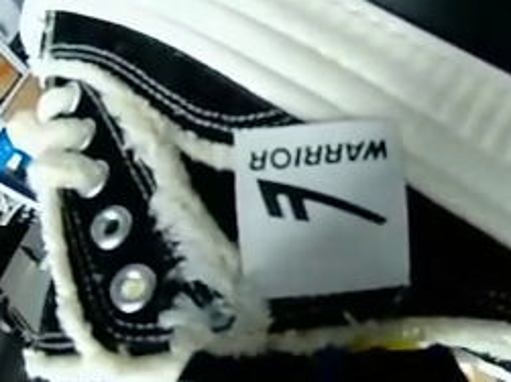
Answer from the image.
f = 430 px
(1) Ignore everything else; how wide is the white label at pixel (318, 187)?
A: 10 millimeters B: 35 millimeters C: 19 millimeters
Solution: B
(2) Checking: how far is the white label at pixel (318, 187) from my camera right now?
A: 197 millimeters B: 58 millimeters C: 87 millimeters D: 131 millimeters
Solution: C
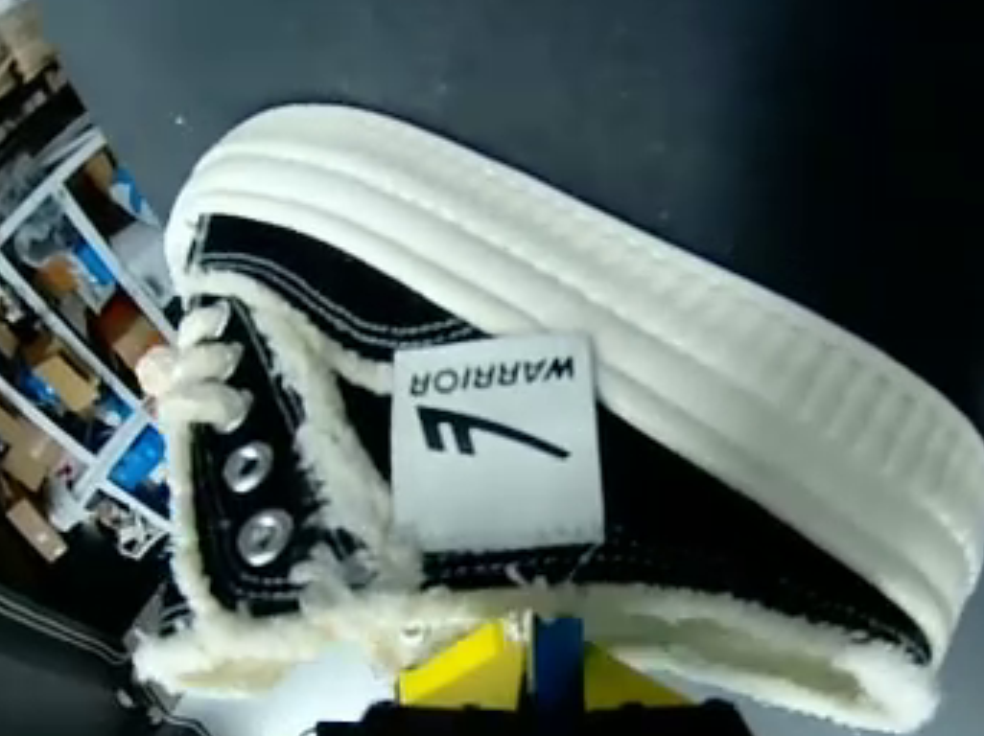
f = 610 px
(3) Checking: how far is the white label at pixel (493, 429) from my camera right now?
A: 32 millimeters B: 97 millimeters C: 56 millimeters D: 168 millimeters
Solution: B
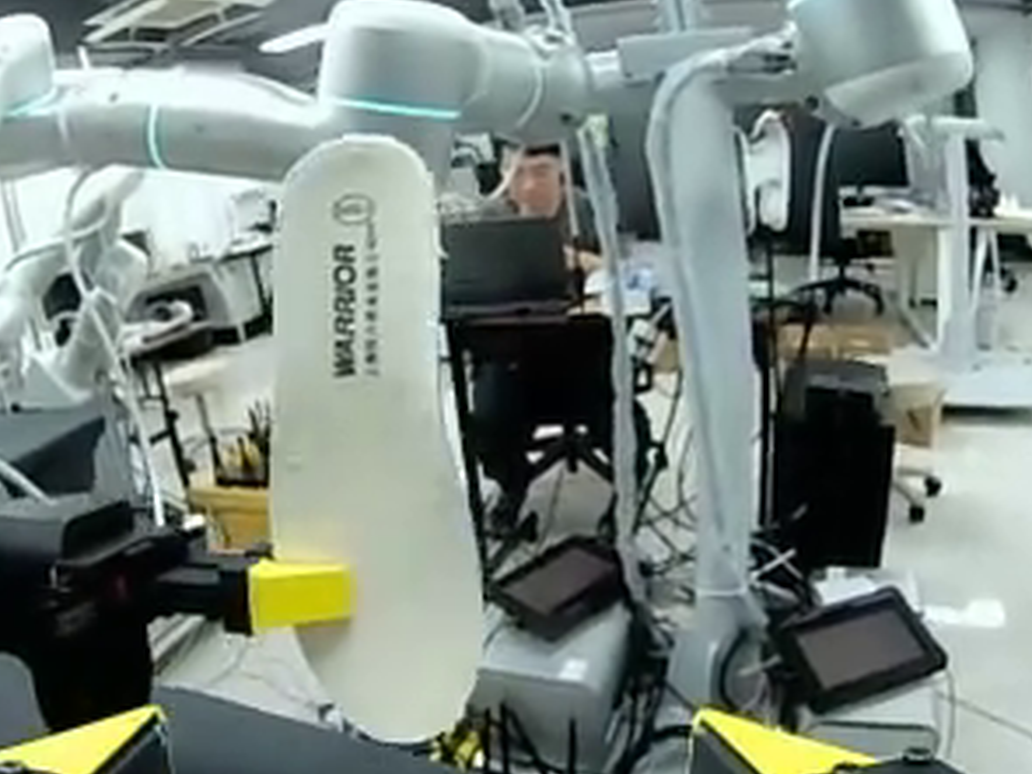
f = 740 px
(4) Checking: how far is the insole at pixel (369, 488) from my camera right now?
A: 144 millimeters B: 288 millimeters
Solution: B
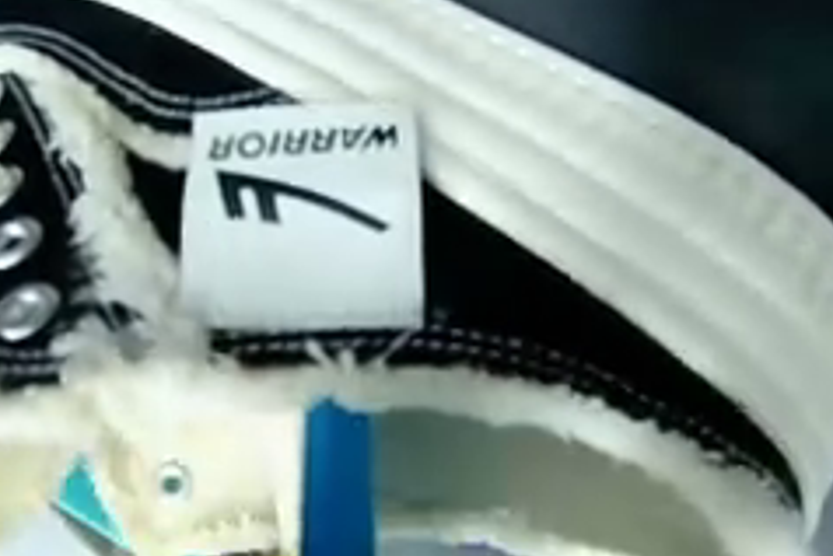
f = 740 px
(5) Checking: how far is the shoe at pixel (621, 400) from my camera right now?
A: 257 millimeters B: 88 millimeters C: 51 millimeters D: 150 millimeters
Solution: B
